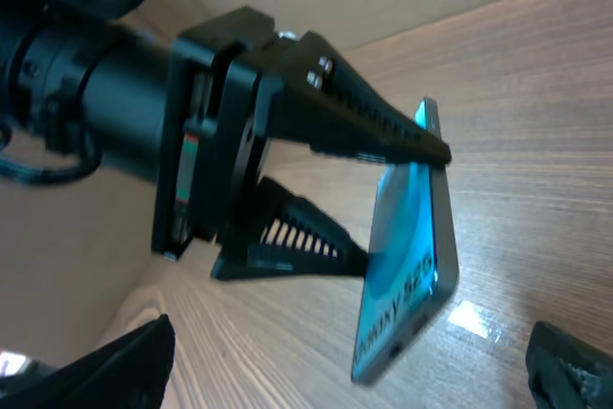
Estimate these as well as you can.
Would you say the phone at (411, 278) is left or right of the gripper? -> Right, no doubt.
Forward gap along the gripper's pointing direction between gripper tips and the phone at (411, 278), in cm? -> 2.5 cm or so.
